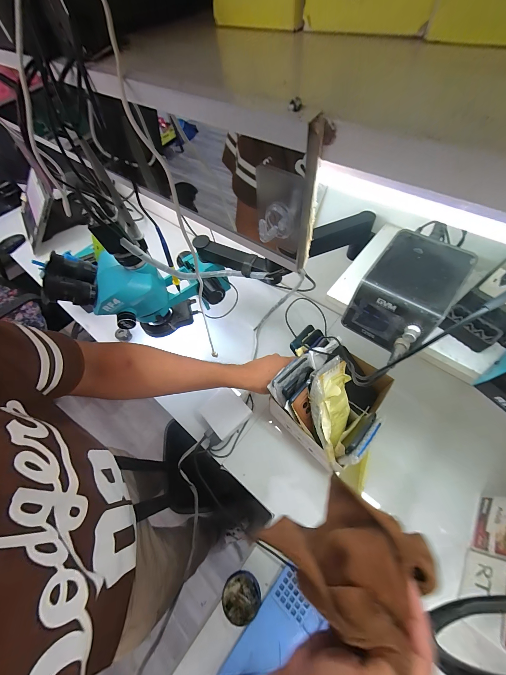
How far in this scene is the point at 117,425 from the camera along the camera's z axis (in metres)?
1.307

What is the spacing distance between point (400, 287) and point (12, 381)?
408mm

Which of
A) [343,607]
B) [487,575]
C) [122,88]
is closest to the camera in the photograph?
[122,88]

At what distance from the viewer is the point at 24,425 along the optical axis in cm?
21.7

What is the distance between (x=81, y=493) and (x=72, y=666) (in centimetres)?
11.6

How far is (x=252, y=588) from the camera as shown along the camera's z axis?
412 mm

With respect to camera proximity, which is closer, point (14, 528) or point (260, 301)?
point (14, 528)

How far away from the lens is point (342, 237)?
426mm

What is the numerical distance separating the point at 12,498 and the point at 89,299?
1.031 ft

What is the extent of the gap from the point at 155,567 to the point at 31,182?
121.8 centimetres

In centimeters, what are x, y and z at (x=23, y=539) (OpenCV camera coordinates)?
(-16.9, 14.8, 18.3)

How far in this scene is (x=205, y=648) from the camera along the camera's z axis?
37.9 centimetres

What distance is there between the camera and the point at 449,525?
1.427 ft

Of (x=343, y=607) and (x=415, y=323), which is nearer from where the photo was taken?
(x=343, y=607)

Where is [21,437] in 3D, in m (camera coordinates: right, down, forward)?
(-0.196, 0.084, 0.209)

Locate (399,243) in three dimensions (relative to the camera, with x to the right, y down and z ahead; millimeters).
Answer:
(176, -113, 299)

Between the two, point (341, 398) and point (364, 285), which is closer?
point (364, 285)

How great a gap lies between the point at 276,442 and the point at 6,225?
50.18 inches

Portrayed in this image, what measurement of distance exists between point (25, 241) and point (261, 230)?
112.0cm

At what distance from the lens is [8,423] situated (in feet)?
0.669

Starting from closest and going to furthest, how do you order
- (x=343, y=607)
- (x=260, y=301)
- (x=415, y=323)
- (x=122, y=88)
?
(x=122, y=88)
(x=343, y=607)
(x=415, y=323)
(x=260, y=301)

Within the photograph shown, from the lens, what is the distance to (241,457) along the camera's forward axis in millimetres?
525

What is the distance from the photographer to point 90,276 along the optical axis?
0.443 meters
